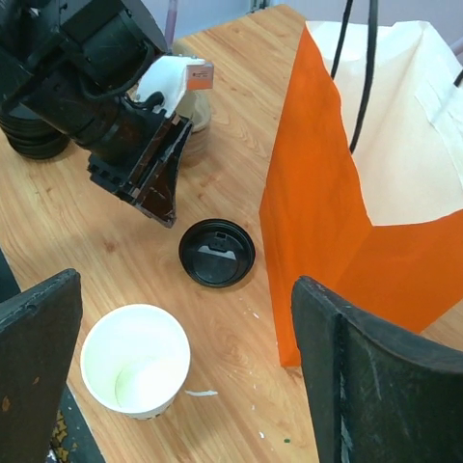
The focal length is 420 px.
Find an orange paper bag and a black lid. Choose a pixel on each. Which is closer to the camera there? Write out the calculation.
Orange paper bag: pixel (378, 245), depth ≈ 24.2 cm
Black lid: pixel (216, 248), depth ≈ 51.9 cm
Compare the depths: 24.2 < 51.9
Closer: orange paper bag
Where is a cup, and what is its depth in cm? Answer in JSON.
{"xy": [136, 342], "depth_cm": 40.7}
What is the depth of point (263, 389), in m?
0.432
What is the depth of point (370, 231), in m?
0.230
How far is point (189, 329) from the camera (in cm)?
46.5
